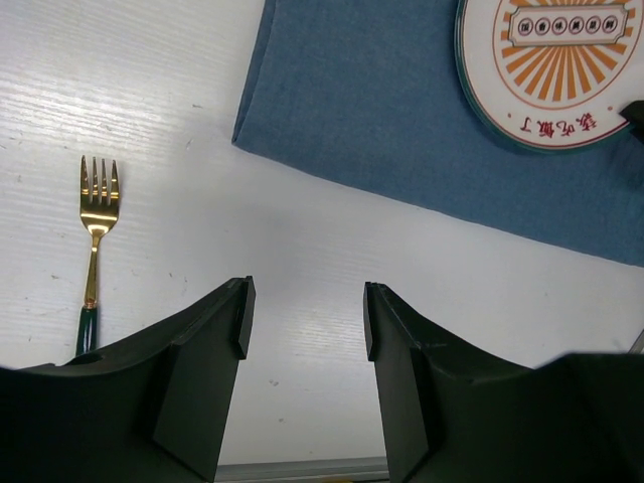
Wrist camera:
How far sideways must you move the gripper to be aligned with the plate at (550, 69)? Round it. Don't use digits. Answer: Right: twenty centimetres
Does the end effector have to travel left to line up with the fork at (99, 208)? True or false? Answer: True
Should the end effector go left or right so it's aligned with the cloth at (354, 101)? Answer: Right
Question for the scene: gripper goes 8 centimetres ahead in its facing direction — is the fork at (99, 208) still beyond it? True or false? Answer: True
What forward advance puts the fingertips level with the cloth at (354, 101)? Round it. Don't use digits. Answer: Twenty centimetres
